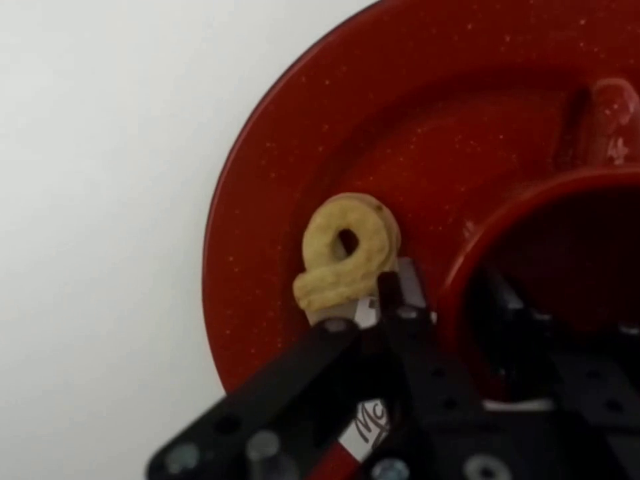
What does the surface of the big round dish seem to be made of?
It seems to be a smooth, glossy material such as glazed ceramic or hard plastic.
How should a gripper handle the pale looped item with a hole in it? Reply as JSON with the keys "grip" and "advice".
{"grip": "gentle", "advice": "Close the fingers slowly around its sides and avoid squeezing hard, as it may crumble."}
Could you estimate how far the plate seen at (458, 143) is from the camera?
approx. 7.8 inches
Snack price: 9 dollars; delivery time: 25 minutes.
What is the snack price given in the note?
9 dollars
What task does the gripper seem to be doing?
It seems to be picking up or placing the small looped item on the dish.
